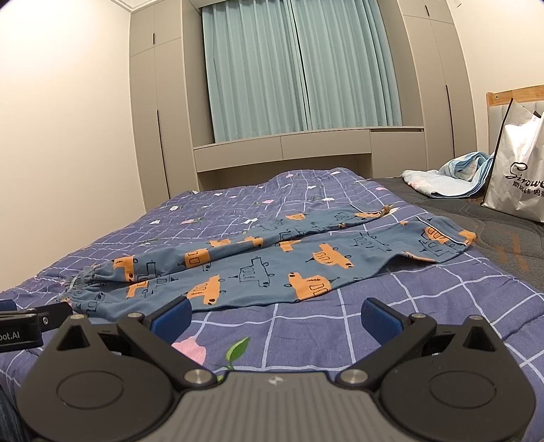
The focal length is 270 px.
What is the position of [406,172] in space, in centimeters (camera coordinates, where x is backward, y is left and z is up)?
(-128.3, -72.3, 27.0)

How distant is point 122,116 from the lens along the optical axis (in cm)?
187.2

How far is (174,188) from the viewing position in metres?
2.125

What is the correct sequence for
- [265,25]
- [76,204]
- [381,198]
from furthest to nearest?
[265,25] > [76,204] > [381,198]

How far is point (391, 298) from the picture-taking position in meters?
0.241

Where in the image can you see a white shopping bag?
[523,174]

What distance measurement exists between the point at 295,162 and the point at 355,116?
80.2 cm

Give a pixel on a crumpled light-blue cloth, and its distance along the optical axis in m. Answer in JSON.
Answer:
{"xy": [453, 177], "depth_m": 1.003}

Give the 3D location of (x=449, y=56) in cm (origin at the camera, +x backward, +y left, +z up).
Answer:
(-158.6, -152.5, 146.7)

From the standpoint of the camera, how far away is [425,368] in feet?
0.165

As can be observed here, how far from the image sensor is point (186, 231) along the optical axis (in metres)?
0.698

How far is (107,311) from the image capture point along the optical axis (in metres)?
0.293

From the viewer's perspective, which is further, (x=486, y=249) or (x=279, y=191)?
(x=279, y=191)

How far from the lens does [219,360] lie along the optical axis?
181 millimetres

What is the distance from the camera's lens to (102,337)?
0.065 m

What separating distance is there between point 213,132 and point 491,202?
233.1 cm

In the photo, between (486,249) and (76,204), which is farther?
(76,204)

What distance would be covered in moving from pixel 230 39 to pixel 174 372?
2867mm

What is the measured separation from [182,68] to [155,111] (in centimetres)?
43.2
